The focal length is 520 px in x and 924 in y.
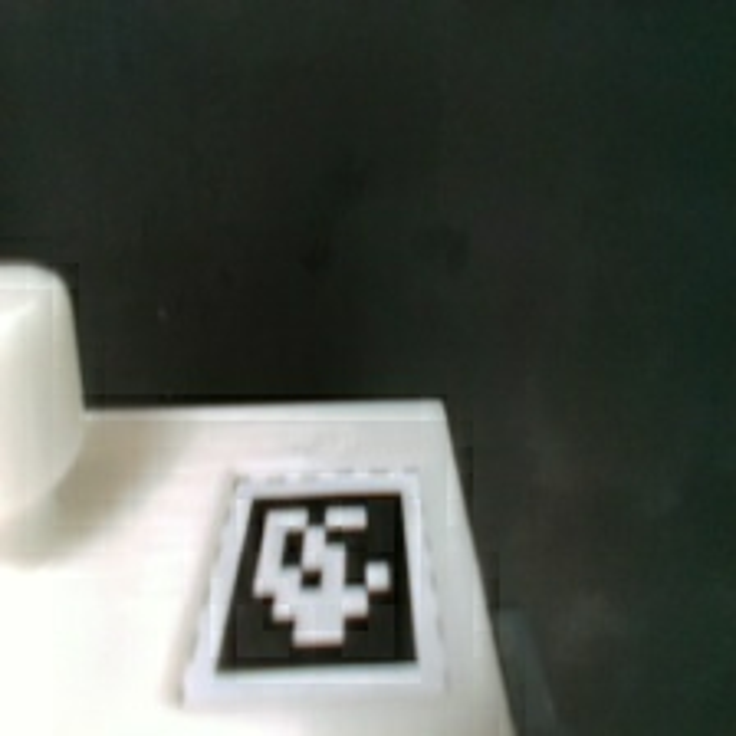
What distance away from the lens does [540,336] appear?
0.451ft

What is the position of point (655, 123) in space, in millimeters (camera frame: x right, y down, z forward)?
(69, -33, 127)

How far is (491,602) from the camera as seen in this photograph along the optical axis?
0.501ft

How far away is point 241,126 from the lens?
4.95 inches

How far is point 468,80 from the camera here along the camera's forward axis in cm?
12.5

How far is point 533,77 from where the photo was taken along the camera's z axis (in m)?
0.125

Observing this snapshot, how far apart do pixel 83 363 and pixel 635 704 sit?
169mm

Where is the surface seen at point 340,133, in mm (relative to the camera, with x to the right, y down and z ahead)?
(-8, -31, 126)

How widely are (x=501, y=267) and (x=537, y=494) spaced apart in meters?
0.039

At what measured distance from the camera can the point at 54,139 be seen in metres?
0.126

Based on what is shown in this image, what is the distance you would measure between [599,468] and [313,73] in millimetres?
97

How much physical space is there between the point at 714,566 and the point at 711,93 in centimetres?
7.7

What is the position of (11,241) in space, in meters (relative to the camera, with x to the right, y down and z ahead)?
(-0.091, -0.017, 0.130)

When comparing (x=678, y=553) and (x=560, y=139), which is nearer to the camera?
(x=560, y=139)

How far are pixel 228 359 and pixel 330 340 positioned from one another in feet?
0.089

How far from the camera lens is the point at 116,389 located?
138mm

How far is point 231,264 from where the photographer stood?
0.434 feet

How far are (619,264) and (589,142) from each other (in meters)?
0.020

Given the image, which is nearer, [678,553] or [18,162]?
[18,162]

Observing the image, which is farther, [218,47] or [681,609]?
[681,609]

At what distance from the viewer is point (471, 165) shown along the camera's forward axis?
12.9cm
